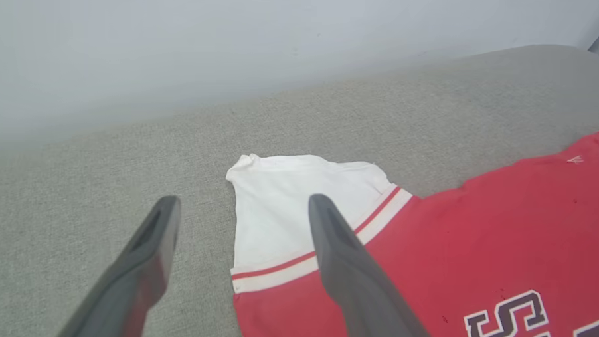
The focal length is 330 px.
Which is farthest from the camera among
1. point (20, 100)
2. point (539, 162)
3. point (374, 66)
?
point (374, 66)

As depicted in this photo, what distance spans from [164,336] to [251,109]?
10.49 inches

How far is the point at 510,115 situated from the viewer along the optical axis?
0.416 metres

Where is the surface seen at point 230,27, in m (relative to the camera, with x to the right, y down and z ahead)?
(-0.102, -0.210, 0.478)

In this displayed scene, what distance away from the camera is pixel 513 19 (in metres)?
0.746

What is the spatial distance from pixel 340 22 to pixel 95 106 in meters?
0.418

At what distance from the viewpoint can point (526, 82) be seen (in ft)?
1.579

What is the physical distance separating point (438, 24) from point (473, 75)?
0.773 ft

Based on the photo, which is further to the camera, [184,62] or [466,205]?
[184,62]

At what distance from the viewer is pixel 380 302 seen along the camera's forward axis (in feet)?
0.224

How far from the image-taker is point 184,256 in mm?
243

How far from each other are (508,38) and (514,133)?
0.527 metres

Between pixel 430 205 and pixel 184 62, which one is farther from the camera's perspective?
pixel 184 62

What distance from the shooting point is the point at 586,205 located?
1.079 ft

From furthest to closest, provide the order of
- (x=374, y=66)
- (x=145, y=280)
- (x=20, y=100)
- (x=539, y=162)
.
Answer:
(x=374, y=66), (x=20, y=100), (x=539, y=162), (x=145, y=280)

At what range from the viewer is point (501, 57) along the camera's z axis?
1.770 feet

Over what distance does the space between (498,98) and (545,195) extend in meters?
0.159

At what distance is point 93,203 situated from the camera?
0.266 metres

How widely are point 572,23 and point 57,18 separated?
109.2 centimetres

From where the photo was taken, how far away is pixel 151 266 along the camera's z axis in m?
0.075

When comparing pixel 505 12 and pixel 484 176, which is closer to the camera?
pixel 484 176

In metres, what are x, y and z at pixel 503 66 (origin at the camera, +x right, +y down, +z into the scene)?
(0.300, -0.151, 0.513)

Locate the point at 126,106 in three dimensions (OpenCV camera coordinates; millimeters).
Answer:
(-275, -101, 488)
